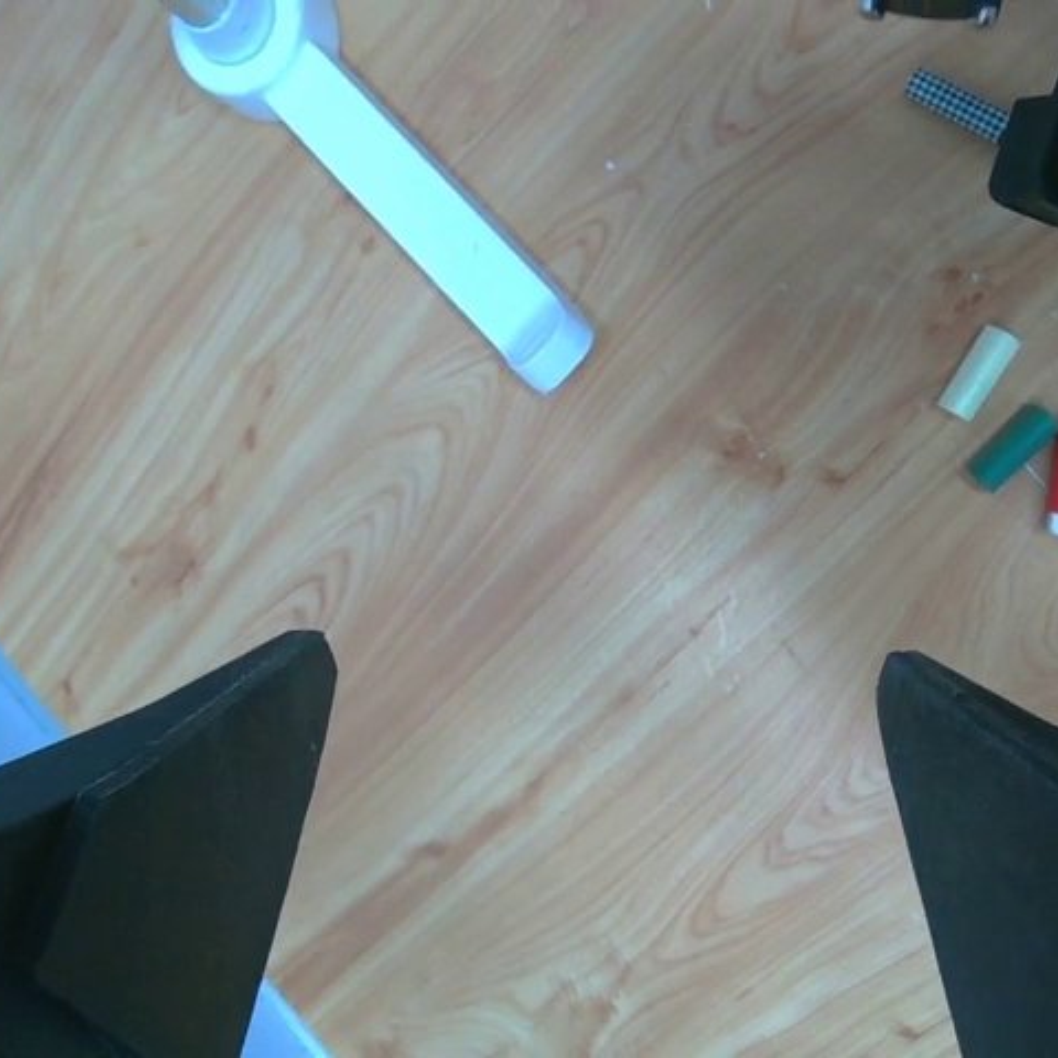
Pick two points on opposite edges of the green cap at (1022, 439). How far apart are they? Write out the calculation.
Real size ≈ 3.2 cm
Endpoints: (978, 484), (1049, 412)
Size in pixels = sqrt((1049 - 978)^2 + (484 - 412)^2) = 101 px
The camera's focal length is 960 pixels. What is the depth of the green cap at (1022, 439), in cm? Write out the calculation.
Depth = focal length * real size / size in pixels = 960 * 3.2 / 101 = 30.4 cm
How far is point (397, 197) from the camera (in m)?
0.351
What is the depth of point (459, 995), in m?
0.406
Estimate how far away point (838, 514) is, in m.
0.338
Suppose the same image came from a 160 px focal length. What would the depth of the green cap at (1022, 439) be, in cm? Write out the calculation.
Depth = focal length * real size / size in pixels = 160 * 3.2 / 101 = 5.1 cm
